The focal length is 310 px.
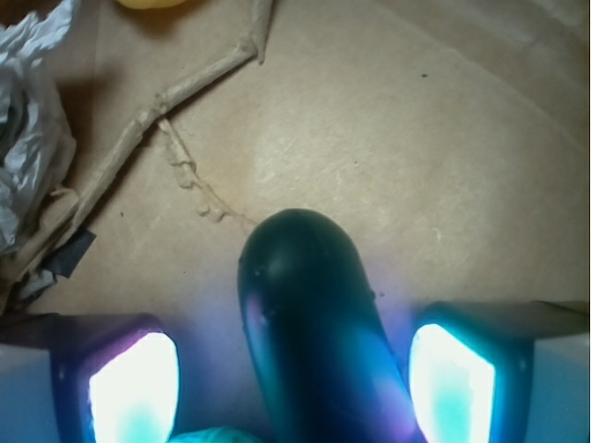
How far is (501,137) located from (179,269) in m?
0.085

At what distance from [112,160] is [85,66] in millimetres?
31

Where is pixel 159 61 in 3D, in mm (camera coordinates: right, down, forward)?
(-32, -43, 78)

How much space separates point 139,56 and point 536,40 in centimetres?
10.6

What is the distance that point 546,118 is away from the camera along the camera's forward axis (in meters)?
0.070

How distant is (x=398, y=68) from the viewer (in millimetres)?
75

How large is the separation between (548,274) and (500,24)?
6.6 cm

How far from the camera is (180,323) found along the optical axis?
0.235ft

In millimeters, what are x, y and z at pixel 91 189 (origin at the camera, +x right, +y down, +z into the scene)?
(-46, -9, 72)

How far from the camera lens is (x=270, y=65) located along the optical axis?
0.253ft

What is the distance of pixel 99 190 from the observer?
0.238 feet

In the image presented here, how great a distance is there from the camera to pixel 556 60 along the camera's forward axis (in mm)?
71

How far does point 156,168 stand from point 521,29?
103 millimetres

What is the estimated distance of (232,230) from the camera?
73 mm

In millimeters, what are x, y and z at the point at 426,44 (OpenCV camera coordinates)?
(37, -47, 75)

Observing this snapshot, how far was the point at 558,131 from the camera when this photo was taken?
69 millimetres

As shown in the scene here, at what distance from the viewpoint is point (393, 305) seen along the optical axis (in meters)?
0.069

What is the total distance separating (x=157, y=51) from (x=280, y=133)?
0.040m
